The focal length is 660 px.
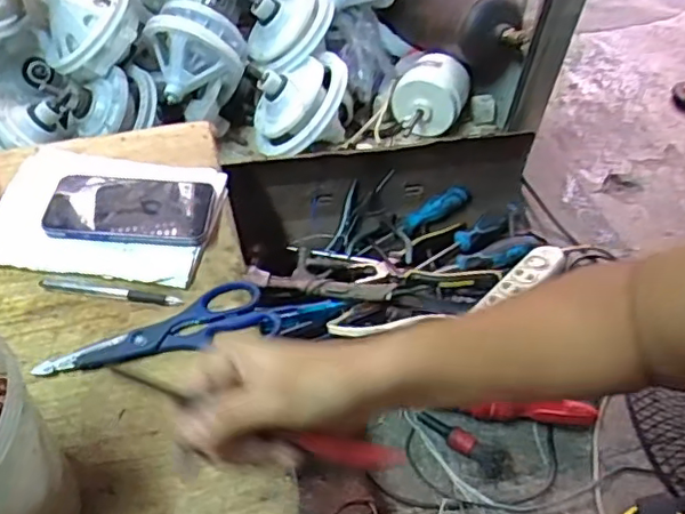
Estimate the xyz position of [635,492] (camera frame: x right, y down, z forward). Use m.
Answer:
(0.362, 0.292, 0.849)

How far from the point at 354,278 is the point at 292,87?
0.277m

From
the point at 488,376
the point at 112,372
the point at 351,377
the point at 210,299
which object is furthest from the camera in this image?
the point at 210,299

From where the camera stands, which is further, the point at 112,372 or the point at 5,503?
the point at 112,372

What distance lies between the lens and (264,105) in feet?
3.027

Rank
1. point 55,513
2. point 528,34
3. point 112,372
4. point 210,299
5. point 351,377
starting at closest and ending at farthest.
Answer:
point 351,377, point 55,513, point 112,372, point 210,299, point 528,34

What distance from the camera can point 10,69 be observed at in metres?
0.883

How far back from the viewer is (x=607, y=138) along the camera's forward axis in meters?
1.317

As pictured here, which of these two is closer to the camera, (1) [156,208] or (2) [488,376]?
(2) [488,376]

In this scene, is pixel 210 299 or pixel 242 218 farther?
pixel 242 218

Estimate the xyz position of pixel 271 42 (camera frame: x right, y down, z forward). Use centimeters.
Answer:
(-10.3, -30.8, 95.2)

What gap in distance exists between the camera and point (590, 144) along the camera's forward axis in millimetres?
1301

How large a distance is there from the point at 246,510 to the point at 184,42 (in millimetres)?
635

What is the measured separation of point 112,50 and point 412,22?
471 mm

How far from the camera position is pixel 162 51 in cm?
92.2

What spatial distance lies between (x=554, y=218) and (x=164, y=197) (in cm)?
71.0

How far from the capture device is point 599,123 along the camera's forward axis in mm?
1353

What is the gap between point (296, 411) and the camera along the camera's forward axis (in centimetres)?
33.7

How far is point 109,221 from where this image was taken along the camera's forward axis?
2.138 feet

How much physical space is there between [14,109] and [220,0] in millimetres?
326

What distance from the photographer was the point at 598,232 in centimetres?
114.3

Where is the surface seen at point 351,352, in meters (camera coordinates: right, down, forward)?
(0.005, 0.052, 0.367)

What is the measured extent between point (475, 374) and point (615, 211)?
893mm
